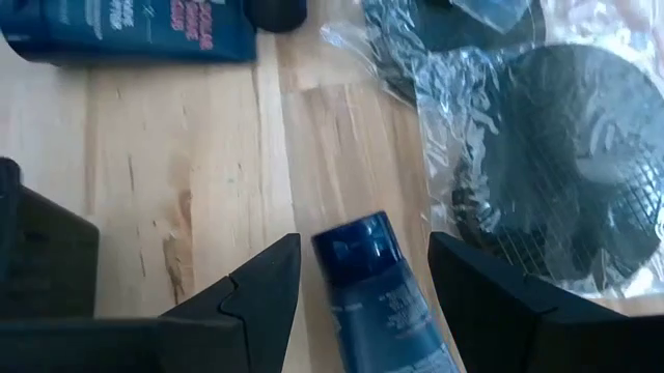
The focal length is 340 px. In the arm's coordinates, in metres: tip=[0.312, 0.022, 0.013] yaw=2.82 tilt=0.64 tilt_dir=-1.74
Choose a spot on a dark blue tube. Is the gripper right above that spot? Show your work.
Dark blue tube: pixel (368, 284)
Where the gripper would land: (371, 243)
Error right in the picture ~ -0.001 m
Error up in the picture ~ -0.013 m
Picture right, in the arm's axes = (cos(yaw), sin(yaw)) = (cos(2.82), sin(2.82)) = (-0.949, 0.316)
Picture up, in the arm's axes = (-sin(yaw), cos(yaw)) = (-0.316, -0.949)
Move = error right * picture right + error up * picture up = -0.001 * (-0.949, 0.316) + (-0.013) * (-0.316, -0.949) = (0.005, 0.012) m
Goal = tip + move = (0.312, 0.022) + (0.005, 0.012) = (0.317, 0.034) m
Distance to move = sqrt(0.005**2 + 0.012**2) = 0.013 m
Lined up (within 0.02 m)? 0.013 < 0.02, so yes
